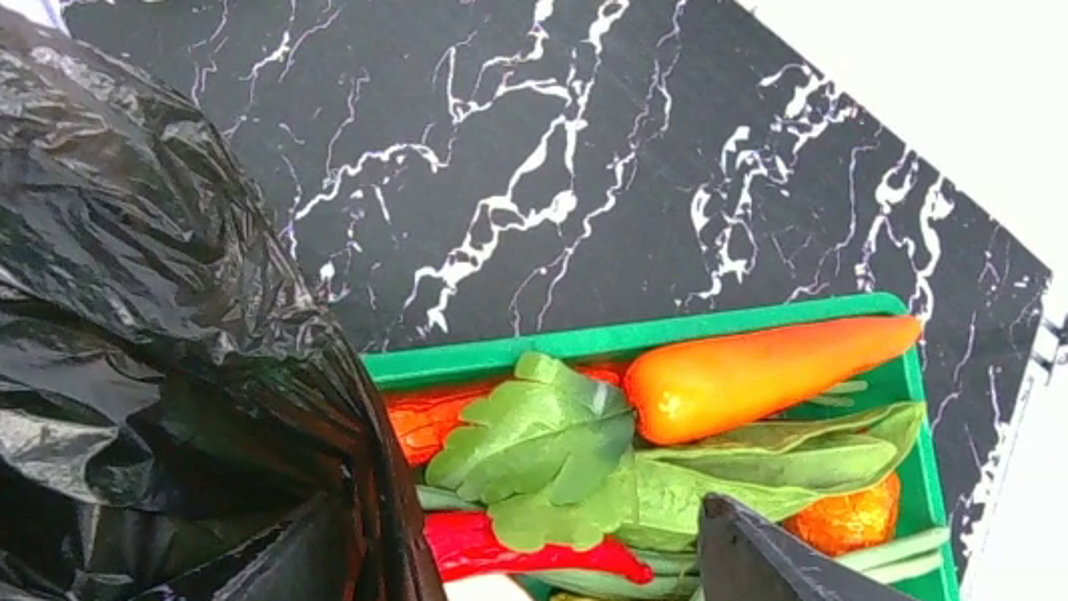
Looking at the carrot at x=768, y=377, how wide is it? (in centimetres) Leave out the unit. 3.8
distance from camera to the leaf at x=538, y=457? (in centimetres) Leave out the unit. 33.8
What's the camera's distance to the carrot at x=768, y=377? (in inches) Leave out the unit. 14.4
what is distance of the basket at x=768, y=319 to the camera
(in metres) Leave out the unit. 0.387
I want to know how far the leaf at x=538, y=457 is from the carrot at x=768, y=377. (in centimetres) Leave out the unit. 11.6
